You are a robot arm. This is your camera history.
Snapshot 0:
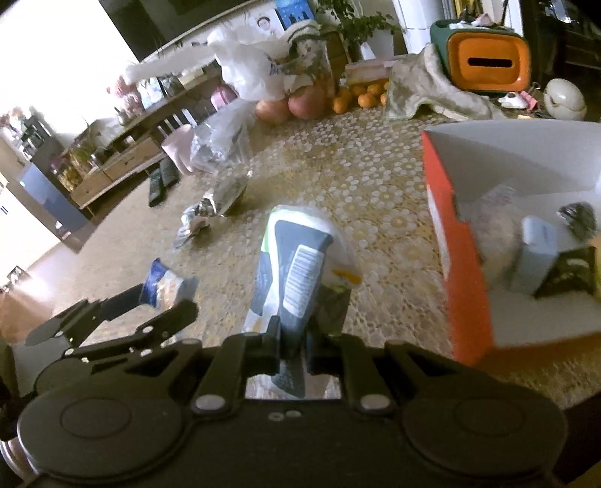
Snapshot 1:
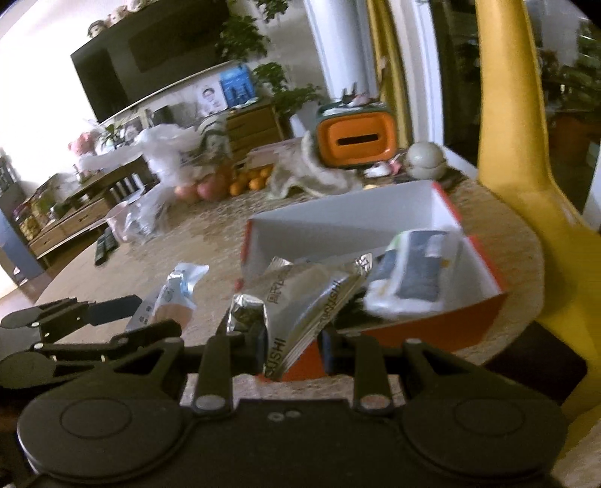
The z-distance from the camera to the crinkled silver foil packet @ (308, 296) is 12.1 cm.
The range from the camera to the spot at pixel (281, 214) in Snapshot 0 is 13.6 cm.
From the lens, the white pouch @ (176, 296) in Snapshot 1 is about 22.0 cm away.
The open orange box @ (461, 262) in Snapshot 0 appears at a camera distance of 17.2 cm.
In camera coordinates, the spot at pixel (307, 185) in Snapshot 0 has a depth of 40.9 cm.
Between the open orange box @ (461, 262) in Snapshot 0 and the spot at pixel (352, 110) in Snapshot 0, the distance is 44.3 cm.
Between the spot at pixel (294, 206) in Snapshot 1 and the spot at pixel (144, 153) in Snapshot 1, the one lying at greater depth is the spot at pixel (144, 153) in Snapshot 1.
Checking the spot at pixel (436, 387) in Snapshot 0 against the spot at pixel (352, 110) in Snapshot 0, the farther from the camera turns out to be the spot at pixel (352, 110) in Snapshot 0.
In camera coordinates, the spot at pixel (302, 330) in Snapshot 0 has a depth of 10.9 cm.
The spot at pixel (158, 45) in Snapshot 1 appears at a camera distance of 132.2 cm.
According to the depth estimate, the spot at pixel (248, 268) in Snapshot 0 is 35.8 cm from the camera.
